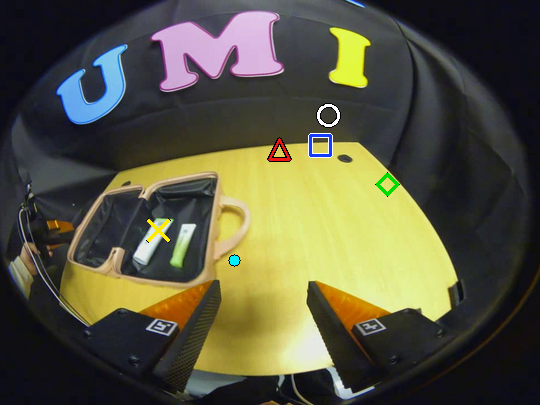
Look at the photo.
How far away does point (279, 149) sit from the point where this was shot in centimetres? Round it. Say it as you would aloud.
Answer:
Sixty-six centimetres
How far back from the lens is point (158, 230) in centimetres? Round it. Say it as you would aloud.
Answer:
Thirty-eight centimetres
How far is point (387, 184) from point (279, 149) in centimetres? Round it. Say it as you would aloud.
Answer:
Forty-two centimetres
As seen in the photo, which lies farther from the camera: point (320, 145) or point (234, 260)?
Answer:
Point (320, 145)
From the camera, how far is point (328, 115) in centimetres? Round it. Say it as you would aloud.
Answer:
Fifty-six centimetres
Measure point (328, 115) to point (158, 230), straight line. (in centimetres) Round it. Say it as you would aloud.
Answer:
Sixty-seven centimetres
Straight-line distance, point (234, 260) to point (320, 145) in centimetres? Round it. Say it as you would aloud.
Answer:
Fifty-eight centimetres
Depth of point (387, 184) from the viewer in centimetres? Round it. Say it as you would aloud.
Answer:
Forty-nine centimetres
